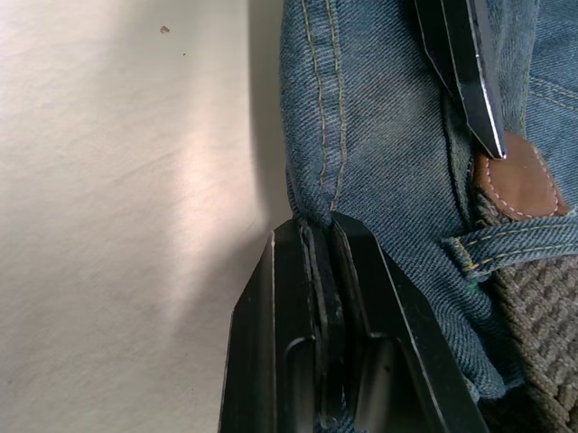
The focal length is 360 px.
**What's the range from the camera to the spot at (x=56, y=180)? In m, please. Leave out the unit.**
0.093

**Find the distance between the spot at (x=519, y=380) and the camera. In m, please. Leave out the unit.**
0.089

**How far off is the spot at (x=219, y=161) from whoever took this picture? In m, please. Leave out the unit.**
0.106

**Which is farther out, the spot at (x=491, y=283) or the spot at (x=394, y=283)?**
spot at (x=491, y=283)

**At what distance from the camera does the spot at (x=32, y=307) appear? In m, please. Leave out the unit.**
0.085

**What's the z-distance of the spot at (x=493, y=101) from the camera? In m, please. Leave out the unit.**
0.109

